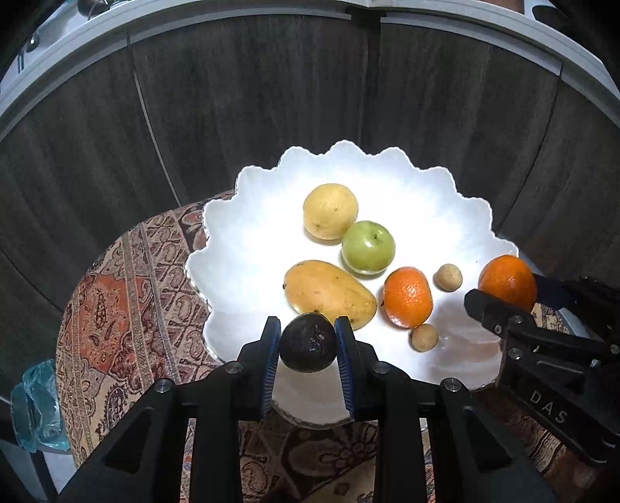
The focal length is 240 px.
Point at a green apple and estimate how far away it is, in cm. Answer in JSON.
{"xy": [368, 245], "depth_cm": 19.1}
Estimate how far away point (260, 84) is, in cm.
31.6
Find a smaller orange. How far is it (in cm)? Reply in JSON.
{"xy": [408, 296], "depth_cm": 16.3}
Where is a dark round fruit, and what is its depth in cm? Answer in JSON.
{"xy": [308, 342], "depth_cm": 10.1}
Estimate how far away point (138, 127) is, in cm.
25.0
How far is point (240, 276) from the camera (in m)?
0.19
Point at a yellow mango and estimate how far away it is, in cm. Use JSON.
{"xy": [329, 294], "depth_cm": 17.1}
